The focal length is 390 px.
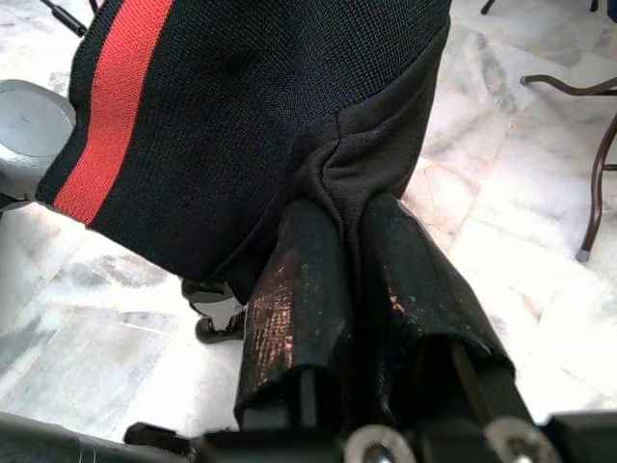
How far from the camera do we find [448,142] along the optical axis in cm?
110.4

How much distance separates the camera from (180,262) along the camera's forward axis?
10.6 centimetres

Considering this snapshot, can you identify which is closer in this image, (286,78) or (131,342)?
(286,78)

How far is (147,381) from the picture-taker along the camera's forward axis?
2.613 feet

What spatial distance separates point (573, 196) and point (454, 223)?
33.8 cm

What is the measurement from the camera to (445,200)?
1.020 meters

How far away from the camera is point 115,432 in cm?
74.8

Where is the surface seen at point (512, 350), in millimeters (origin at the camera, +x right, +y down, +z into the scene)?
(434, 272, 845)

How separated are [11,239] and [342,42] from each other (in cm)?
113.8

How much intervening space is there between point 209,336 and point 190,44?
31.67 inches

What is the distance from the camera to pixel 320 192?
80 mm

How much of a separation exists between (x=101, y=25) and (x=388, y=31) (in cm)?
6.2

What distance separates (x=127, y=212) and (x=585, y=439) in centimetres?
10.3

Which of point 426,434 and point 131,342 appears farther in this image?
point 131,342

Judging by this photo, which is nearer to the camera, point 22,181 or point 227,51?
point 227,51

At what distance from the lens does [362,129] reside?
89 mm

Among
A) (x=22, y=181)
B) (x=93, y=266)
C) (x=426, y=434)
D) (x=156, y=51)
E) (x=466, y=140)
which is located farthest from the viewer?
(x=466, y=140)

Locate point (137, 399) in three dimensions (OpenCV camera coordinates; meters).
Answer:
(-0.356, 0.352, 0.780)

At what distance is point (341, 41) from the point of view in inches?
3.36

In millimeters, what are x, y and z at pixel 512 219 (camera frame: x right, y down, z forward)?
(510, -16, 995)

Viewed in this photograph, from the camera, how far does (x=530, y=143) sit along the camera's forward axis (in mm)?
1107

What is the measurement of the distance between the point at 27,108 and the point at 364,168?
27.4cm

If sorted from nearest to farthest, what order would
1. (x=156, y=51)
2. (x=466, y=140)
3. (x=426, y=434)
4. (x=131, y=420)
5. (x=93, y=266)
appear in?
1. (x=426, y=434)
2. (x=156, y=51)
3. (x=131, y=420)
4. (x=93, y=266)
5. (x=466, y=140)
